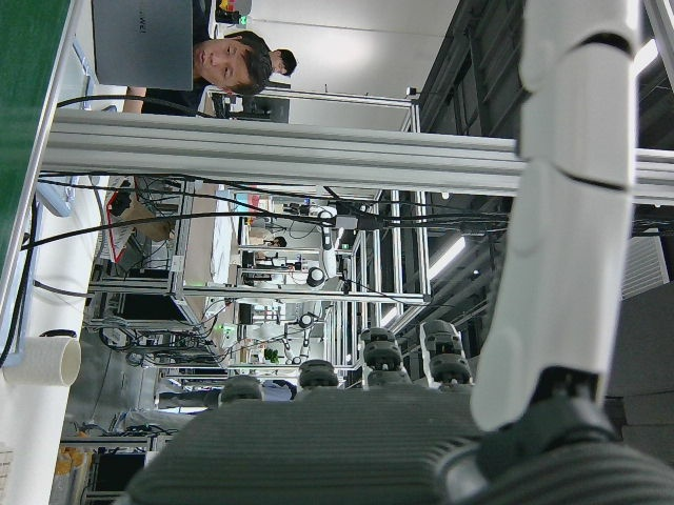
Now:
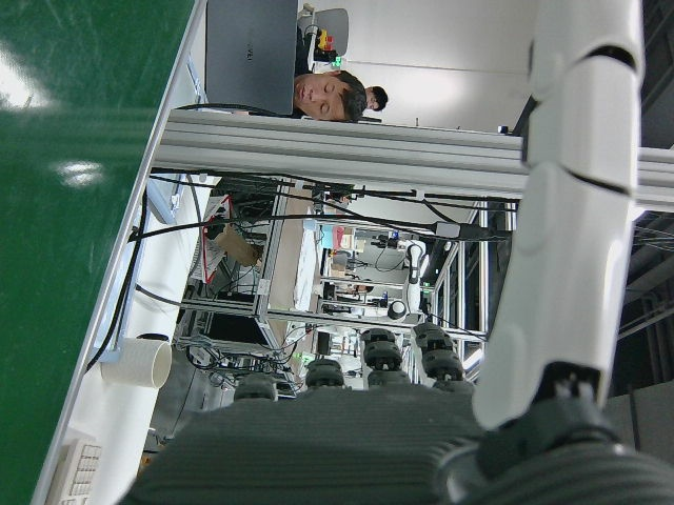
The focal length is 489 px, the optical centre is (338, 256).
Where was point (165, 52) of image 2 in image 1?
[40, 66]
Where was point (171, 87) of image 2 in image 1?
[49, 101]
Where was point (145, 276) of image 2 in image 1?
[44, 269]
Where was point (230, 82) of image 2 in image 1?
[122, 56]
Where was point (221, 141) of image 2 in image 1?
[112, 142]
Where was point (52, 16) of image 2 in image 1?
out of view
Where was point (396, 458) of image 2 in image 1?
on the gripper
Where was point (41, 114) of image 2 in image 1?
out of view
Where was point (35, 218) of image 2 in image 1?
out of view
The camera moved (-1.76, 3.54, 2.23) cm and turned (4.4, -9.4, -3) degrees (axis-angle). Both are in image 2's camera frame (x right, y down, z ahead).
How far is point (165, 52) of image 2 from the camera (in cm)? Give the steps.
In image 1: (40, 66)
Lens distortion: small
Corrected for the turn = (40, 66) rotated by (-4.4, 9.4, 3) degrees = (155, 109)
Parallax in y = 109 - 52 = 57 px
Pixels from centre = 109 - 256 = -147 px
Depth = (focal length * move down - pixels from centre * move ahead) / parallax = (489 * 3.54 - (-147) * 2.23) / 57 = (1731.06 - (-327.81)) / 57 = 2058.87 / 57 = 36.1 cm
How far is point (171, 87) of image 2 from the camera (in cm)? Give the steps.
In image 1: (49, 101)
Lens distortion: small
Corrected for the turn = (49, 101) rotated by (-4.4, 9.4, 3) degrees = (160, 140)
Parallax in y = 140 - 87 = 53 px
Pixels from centre = 140 - 256 = -116 px
Depth = (focal length * move down - pixels from centre * move ahead) / parallax = (489 * 3.54 - (-116) * 2.23) / 53 = (1731.06 - (-258.68)) / 53 = 1989.74 / 53 = 37.5 cm
